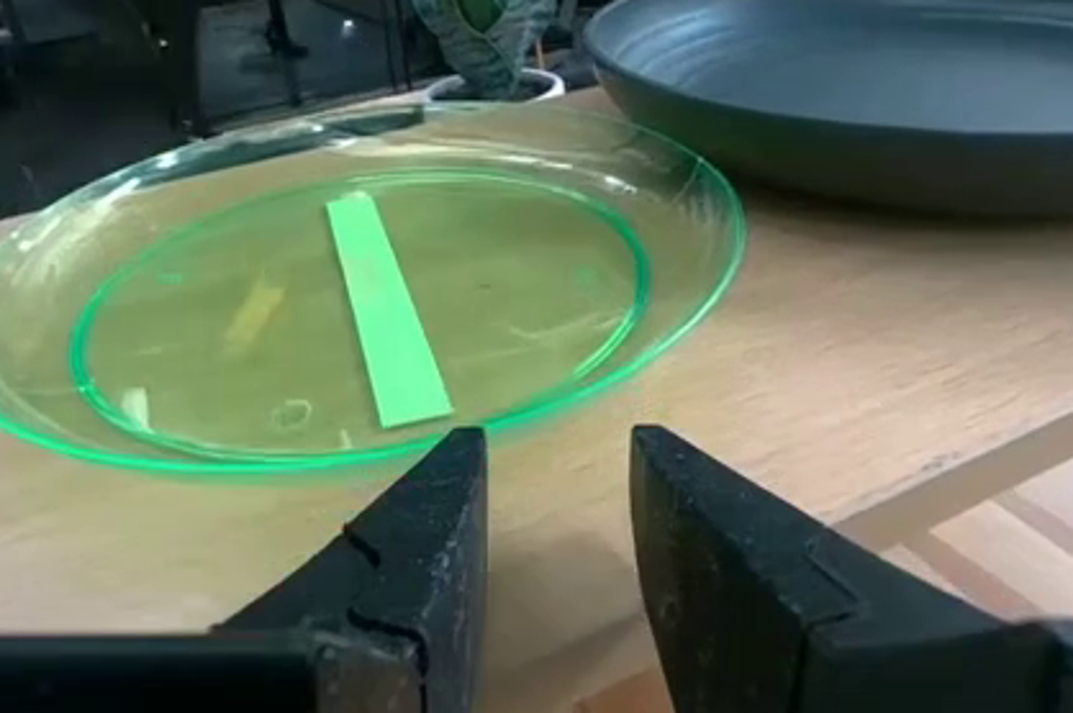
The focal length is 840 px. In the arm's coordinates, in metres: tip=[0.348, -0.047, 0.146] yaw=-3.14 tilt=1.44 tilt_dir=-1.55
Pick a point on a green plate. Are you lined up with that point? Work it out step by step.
Green plate: pixel (342, 316)
Going straight down, the gripper lands at: (572, 539)
Offset right in the image ≈ -0.043 m
Offset up in the image ≈ 0.069 m
Image right, in the arm's axes = (cos(yaw), sin(yaw)) = (cos(-3.14), sin(-3.14)) = (-1.000, -0.002)
Image up, in the arm's axes = (-sin(yaw), cos(yaw)) = (0.002, -1.000)
Move = offset right · image right + offset up · image up = -0.043 · (-1.000, -0.002) + 0.069 · (0.002, -1.000) = (0.043, -0.069) m
Target = tip + move = (0.348, -0.047) + (0.043, -0.069) = (0.391, -0.116) m
Length of the move = √(0.043² + (-0.069)²) = 0.081 m
Lined up (within 0.02 m)? 0.081 ≥ 0.02, so no
